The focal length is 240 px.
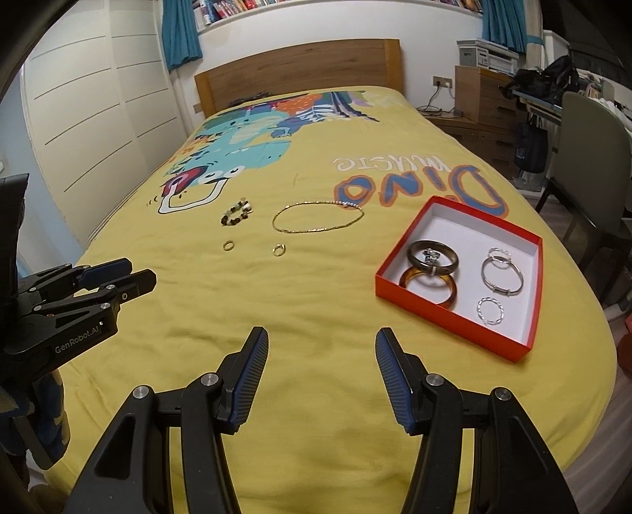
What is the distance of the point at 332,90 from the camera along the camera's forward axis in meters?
1.210

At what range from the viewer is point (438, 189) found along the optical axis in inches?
16.34

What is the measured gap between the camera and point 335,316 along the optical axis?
28.0 centimetres

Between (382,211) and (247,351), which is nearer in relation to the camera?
(247,351)

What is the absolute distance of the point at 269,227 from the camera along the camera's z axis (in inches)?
16.20

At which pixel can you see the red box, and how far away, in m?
(459, 323), 0.221 m

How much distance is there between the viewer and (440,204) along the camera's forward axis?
0.360 metres

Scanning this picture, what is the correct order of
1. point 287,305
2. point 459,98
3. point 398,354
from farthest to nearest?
point 459,98 → point 287,305 → point 398,354

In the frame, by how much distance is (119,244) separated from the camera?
0.515 m

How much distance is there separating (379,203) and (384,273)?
17.8cm

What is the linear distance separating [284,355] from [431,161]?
0.547 meters

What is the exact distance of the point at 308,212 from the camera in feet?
1.390

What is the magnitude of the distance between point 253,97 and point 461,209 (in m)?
1.763

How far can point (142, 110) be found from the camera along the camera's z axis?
3.562 feet

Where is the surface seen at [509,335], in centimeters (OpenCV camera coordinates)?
(22.3, 7.7, 21.9)

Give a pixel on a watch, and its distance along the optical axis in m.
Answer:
(431,256), 0.307 m

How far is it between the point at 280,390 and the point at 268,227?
10.92 inches

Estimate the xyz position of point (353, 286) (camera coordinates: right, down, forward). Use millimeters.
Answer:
(40, 21, 306)

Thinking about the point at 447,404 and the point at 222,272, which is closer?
the point at 447,404
